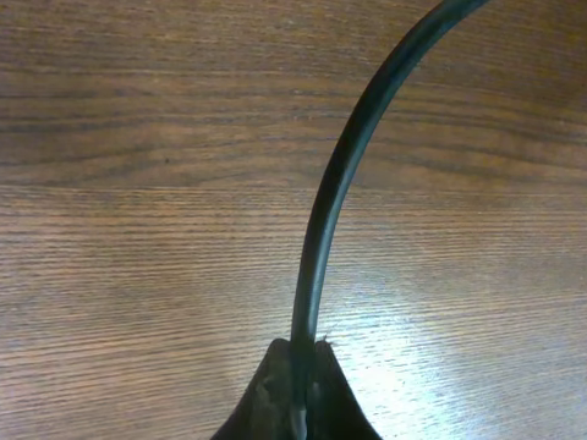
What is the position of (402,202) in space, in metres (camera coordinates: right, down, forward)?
(0.048, -0.008, 0.172)

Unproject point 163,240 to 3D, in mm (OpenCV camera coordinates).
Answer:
(-46, 7, 142)

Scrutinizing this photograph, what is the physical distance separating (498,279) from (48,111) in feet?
0.675

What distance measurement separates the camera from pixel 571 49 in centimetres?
18.8

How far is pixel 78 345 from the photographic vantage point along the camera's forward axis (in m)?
0.140

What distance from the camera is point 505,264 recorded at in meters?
0.199

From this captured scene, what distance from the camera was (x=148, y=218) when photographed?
0.140 m

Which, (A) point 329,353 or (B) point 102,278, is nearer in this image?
(A) point 329,353

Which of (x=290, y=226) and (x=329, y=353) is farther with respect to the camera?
(x=290, y=226)

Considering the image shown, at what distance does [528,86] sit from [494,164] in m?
0.040

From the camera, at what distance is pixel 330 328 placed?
0.564ft

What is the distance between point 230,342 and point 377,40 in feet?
0.435

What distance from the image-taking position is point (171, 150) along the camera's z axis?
0.452 ft

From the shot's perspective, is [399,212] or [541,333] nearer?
[399,212]

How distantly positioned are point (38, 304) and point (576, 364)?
0.930 feet

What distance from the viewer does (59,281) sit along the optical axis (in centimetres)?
13.4

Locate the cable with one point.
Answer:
(338, 183)

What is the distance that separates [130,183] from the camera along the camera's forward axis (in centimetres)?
13.6
